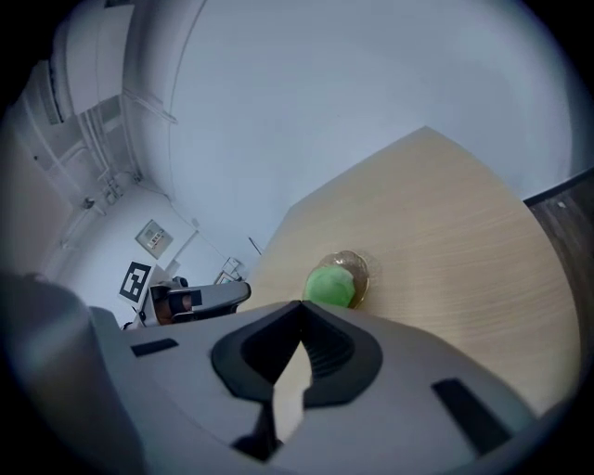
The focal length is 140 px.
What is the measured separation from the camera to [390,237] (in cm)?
26.4

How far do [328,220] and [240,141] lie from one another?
805 mm

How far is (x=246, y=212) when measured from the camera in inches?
51.77

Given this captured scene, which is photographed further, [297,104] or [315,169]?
[315,169]

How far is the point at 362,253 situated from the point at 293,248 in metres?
0.31

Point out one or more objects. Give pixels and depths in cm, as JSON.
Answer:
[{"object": "bowl", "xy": [355, 268], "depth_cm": 27.0}, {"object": "vegetable", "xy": [329, 287], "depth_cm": 23.3}]

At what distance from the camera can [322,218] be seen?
0.55 m

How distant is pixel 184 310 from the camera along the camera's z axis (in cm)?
13.8

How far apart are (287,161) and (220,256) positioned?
2071mm

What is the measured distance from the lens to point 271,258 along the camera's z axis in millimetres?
656

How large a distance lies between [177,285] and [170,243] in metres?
2.46

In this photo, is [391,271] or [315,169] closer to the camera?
[391,271]

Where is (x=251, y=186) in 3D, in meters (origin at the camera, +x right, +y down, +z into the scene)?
(-0.383, -0.390, 1.047)

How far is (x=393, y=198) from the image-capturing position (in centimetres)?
32.0

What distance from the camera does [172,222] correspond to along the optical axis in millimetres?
1812

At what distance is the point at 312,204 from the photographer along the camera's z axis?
750 mm

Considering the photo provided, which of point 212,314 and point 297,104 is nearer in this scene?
point 212,314

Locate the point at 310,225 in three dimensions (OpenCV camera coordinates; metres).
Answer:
(0.048, -0.038, 0.590)
